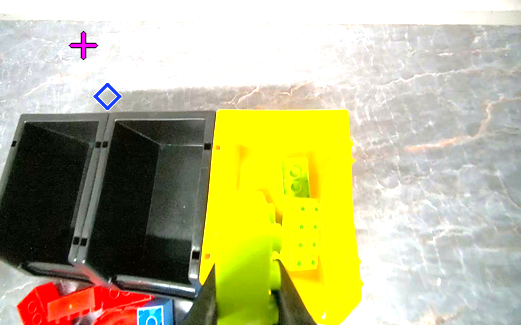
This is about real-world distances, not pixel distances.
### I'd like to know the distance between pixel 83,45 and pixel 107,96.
129 millimeters

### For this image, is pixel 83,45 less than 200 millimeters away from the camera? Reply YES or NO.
NO

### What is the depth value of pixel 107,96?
303 millimeters

